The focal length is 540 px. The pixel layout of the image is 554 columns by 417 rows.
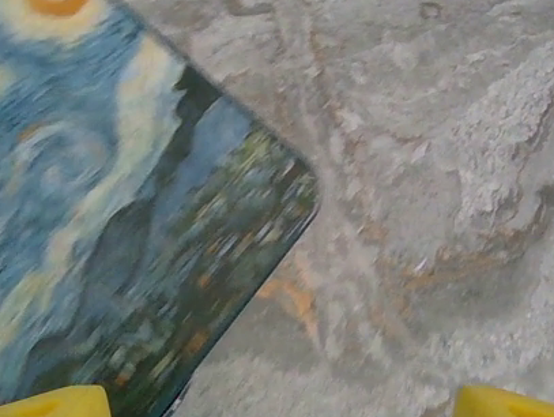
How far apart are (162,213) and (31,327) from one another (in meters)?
0.049

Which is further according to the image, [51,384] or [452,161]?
[452,161]

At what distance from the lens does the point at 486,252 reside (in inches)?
10.70

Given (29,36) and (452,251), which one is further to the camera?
(452,251)

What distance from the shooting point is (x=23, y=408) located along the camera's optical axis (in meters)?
0.080

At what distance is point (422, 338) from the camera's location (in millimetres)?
253

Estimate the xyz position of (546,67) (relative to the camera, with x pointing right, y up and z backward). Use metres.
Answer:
(0.157, 0.082, -0.311)

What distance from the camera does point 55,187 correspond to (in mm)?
157

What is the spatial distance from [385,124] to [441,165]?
0.118 feet

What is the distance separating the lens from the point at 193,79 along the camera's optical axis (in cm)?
17.6

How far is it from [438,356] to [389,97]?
133mm

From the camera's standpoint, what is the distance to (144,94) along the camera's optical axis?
6.72 inches

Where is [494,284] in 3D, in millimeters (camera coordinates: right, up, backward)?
(110, -38, -269)

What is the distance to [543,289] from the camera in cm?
27.4

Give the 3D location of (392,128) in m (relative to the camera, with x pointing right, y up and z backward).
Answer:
(0.060, 0.041, -0.277)

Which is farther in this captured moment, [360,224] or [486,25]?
[486,25]

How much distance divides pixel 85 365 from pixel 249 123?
0.294ft

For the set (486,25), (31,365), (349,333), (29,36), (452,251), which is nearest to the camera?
(31,365)

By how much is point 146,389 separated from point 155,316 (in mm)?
20

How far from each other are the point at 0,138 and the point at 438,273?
0.657ft

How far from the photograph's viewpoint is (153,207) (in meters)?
0.163

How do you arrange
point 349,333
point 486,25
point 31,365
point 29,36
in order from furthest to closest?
point 486,25
point 349,333
point 29,36
point 31,365

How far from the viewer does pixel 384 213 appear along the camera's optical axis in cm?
26.4
